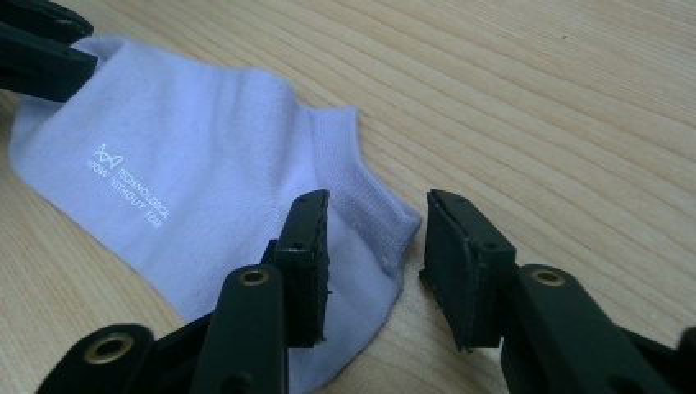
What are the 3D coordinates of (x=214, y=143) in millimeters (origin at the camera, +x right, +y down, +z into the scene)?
(-48, -19, 129)

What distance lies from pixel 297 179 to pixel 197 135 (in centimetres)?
4.4

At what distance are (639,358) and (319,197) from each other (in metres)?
0.07

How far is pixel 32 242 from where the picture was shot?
0.13m

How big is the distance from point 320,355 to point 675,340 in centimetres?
9.1

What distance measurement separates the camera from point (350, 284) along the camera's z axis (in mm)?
100

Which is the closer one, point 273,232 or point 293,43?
point 273,232

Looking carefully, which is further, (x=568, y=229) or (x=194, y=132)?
(x=194, y=132)

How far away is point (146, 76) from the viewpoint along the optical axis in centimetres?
14.6

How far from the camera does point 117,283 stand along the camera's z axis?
0.12 m

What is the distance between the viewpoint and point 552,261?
104 millimetres

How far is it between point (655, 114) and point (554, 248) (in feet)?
0.21

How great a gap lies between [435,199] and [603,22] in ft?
0.41

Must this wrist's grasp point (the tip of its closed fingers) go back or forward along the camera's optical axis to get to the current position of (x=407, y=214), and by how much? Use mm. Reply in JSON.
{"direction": "back", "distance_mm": 24}

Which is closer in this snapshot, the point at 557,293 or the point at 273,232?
the point at 557,293

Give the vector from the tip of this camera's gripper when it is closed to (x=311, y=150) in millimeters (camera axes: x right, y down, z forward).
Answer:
(-22, -23, 14)

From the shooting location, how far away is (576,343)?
5.1 cm

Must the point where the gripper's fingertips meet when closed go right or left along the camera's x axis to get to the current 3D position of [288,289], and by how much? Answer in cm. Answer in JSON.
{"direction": "left", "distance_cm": 2.0}

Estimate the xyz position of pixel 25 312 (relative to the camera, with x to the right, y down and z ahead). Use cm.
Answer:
(-10.6, 3.8, 11.7)

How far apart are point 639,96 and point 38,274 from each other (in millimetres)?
221

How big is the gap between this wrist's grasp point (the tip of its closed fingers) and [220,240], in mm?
50

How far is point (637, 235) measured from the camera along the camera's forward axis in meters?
0.10

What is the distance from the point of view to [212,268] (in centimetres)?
11.0

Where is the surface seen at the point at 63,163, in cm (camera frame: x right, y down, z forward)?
(-10.4, -1.2, 13.0)

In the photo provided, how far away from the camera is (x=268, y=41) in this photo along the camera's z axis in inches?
6.47

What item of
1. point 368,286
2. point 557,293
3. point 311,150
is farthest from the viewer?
point 311,150

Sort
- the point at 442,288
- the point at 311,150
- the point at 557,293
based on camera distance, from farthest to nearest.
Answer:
the point at 311,150
the point at 442,288
the point at 557,293
